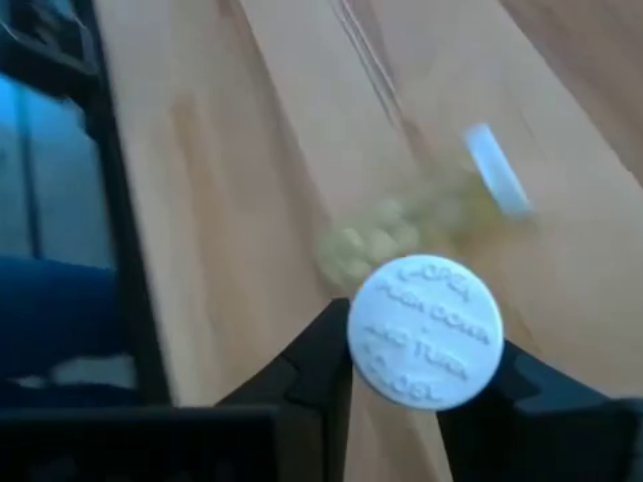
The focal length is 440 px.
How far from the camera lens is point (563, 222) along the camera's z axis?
0.12 meters

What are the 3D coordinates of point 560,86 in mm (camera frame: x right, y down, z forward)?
(73, -47, 127)

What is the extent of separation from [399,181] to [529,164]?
42 millimetres

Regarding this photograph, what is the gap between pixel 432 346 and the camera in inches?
2.58

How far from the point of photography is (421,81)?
5.98 inches

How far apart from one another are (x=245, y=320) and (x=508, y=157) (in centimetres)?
11.2

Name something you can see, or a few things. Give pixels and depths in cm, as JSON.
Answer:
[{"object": "white-capped bottle", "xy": [426, 332], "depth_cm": 6.6}]

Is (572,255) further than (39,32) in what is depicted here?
No

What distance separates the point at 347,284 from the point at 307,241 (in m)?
0.03

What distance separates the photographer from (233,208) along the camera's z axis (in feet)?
0.61

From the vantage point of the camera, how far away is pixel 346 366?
81 mm

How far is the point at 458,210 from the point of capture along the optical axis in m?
0.14

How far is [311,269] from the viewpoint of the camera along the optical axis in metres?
0.16

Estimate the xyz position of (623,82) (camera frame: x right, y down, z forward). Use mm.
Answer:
(86, -46, 118)

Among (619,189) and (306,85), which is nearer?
(619,189)

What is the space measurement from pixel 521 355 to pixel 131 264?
19.0 cm

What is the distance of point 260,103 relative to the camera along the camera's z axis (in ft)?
0.63

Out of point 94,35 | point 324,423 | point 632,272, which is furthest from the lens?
point 94,35
